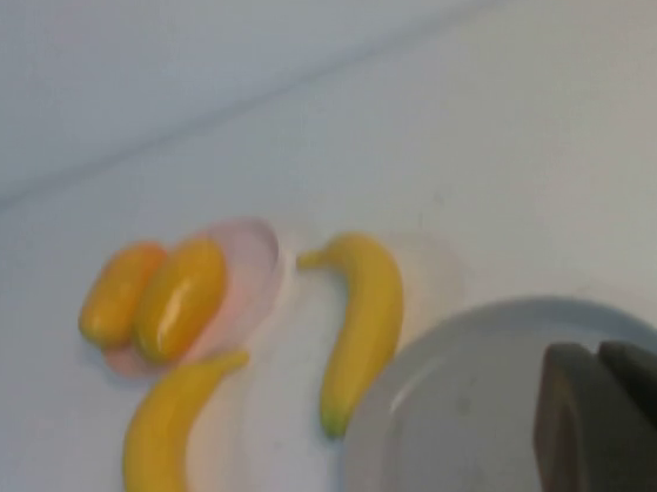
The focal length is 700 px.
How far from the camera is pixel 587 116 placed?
1.730ft

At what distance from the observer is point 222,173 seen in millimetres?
720

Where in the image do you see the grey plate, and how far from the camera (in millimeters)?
[456, 428], 375 millimeters

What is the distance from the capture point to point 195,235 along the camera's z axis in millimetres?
643

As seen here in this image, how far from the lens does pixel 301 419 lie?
16.93 inches

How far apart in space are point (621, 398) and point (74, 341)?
0.574m

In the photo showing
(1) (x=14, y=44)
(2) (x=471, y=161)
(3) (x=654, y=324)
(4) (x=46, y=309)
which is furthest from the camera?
(1) (x=14, y=44)

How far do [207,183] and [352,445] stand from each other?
1.284 feet

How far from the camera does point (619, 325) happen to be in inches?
14.91

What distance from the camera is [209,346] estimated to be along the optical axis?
1.698ft

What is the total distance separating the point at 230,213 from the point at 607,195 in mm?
332

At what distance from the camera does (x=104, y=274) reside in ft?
1.888

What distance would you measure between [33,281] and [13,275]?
45mm

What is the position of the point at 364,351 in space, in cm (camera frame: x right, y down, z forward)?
(2.2, 6.4, 42.5)

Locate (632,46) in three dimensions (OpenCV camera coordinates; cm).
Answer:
(24.0, -15.7, 56.9)

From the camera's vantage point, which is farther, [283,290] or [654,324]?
[283,290]

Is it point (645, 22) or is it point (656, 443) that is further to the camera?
point (645, 22)

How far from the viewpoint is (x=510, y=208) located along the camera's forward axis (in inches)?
19.25
